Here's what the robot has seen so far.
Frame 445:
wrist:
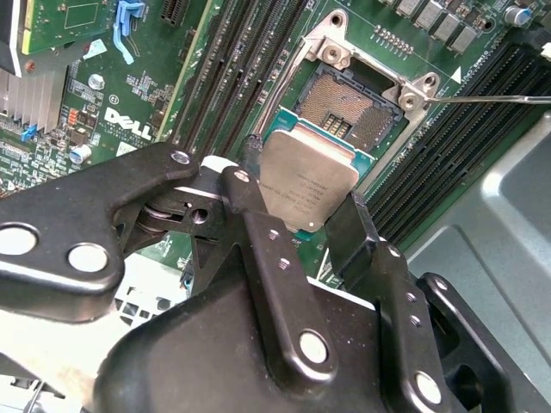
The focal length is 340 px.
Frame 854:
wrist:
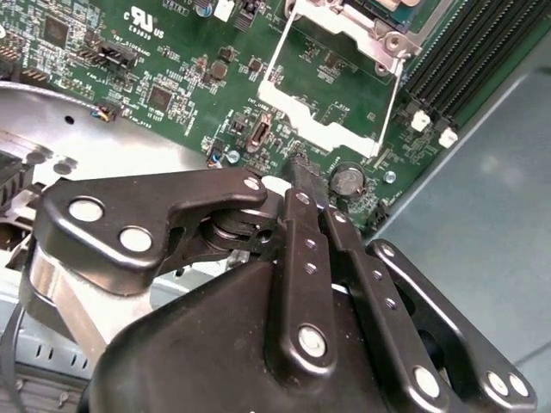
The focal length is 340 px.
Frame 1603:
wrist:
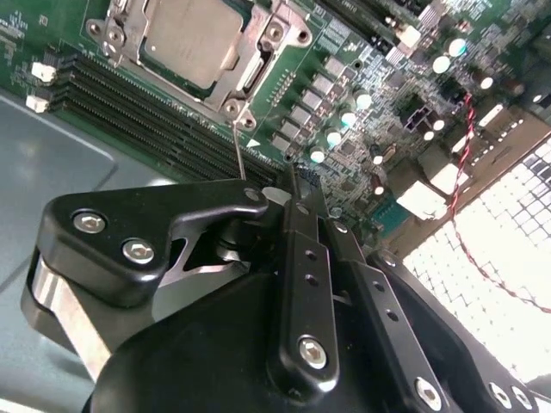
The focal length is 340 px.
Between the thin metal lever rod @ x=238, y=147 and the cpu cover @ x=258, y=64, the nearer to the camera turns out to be the cpu cover.
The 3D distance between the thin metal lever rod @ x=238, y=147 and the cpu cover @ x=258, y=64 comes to 5.1 cm.
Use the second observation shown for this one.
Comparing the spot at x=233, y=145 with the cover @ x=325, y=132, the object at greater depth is the spot at x=233, y=145.
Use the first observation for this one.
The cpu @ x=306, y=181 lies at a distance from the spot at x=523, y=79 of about 12.3 cm.
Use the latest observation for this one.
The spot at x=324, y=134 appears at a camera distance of 20.2 cm.
